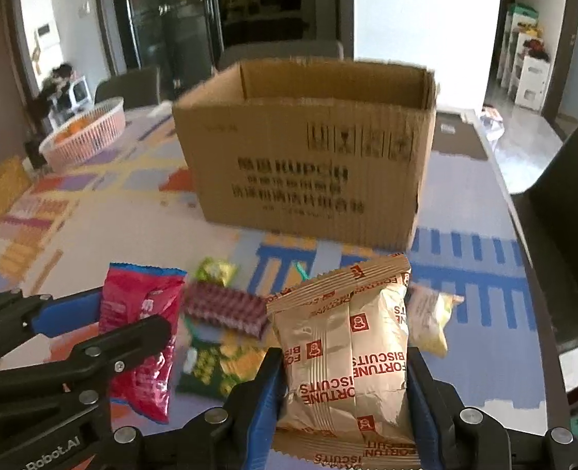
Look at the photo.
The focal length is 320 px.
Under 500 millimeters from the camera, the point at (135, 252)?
Yes
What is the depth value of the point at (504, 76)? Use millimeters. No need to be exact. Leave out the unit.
2841
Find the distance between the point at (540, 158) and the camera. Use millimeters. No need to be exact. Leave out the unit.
1757
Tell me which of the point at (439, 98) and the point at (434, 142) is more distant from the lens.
point at (439, 98)
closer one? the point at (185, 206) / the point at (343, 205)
point at (343, 205)
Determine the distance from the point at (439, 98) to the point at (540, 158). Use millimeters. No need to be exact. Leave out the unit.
1266
